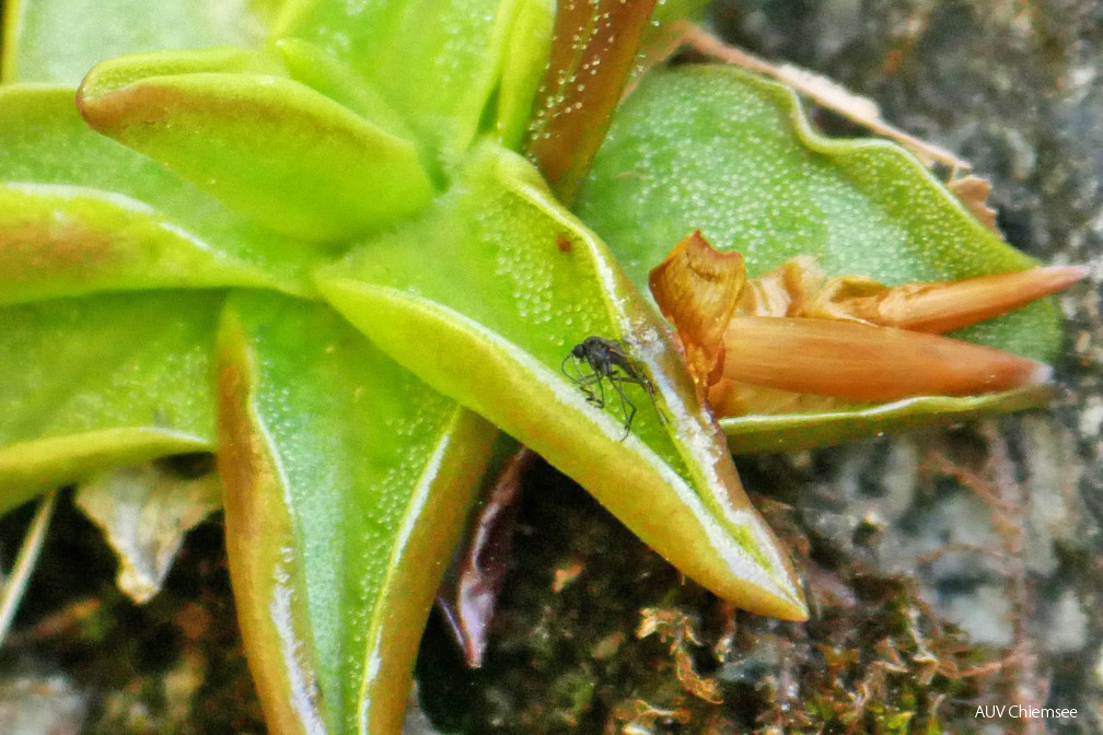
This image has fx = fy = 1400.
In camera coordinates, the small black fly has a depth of 0.044 metres.
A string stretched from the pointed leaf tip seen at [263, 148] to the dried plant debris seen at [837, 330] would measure 0.021 metres.
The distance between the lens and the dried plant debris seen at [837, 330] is 0.049 metres.
